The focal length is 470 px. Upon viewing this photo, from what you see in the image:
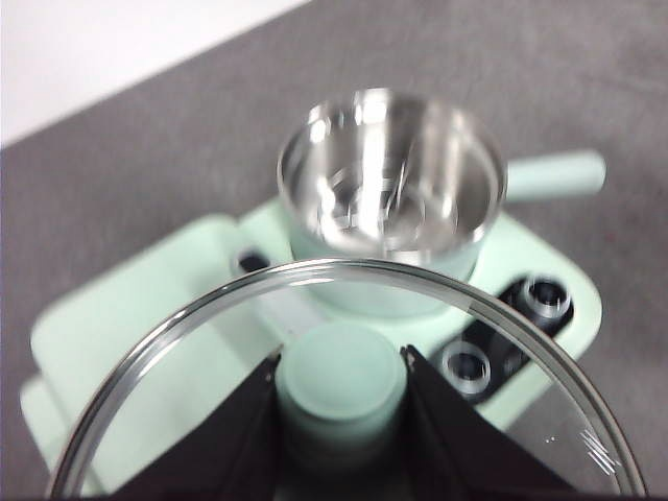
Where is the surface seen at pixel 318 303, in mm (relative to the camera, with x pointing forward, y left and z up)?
(349, 17, -39)

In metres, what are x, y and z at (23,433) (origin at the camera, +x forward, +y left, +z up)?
(0.371, 0.249, -0.143)

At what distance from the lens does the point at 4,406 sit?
1.255 feet

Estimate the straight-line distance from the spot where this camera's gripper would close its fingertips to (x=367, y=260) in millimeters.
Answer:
62

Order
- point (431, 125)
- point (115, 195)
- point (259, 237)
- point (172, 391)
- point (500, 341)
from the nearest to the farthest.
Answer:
point (172, 391), point (500, 341), point (431, 125), point (259, 237), point (115, 195)

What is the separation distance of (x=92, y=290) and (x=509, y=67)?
54.0cm

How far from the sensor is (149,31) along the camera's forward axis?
0.58m

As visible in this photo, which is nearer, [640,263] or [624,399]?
[624,399]

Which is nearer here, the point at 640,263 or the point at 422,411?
the point at 422,411

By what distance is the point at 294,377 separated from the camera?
0.10m

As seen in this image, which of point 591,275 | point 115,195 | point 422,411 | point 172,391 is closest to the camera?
point 422,411

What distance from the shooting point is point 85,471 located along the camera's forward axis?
0.13 meters

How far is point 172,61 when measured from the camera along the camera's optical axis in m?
0.62

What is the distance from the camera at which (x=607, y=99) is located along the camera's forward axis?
569 millimetres

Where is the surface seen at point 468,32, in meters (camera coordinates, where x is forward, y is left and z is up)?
(0.647, -0.171, 0.297)

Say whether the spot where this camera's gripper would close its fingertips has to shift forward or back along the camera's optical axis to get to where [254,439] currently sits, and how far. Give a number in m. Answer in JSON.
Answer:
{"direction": "back", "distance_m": 0.040}

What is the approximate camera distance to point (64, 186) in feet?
1.68

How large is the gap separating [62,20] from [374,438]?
0.58 metres

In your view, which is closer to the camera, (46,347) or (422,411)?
(422,411)

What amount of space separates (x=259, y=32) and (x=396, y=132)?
38.5 centimetres

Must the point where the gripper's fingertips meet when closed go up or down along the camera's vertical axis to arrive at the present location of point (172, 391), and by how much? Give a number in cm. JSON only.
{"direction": "down", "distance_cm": 6.0}

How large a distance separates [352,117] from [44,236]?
1.099 ft

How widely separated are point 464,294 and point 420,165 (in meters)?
0.23

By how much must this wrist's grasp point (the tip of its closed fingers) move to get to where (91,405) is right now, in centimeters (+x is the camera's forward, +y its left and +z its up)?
(1.6, 7.4, -1.6)

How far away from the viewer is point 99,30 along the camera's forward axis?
0.54 metres

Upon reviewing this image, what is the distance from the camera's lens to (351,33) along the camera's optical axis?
652mm

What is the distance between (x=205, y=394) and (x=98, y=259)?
228 mm
